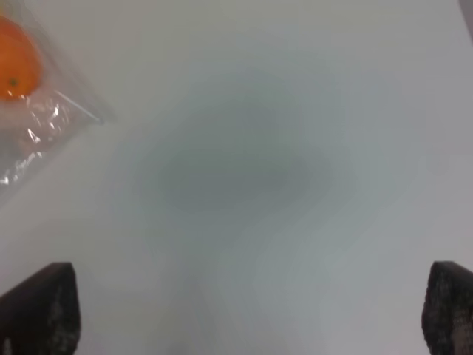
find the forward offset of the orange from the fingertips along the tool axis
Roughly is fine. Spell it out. Three hundred eighty-two millimetres.
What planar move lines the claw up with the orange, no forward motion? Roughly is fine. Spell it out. Left: two hundred fourteen millimetres, then up: four millimetres.
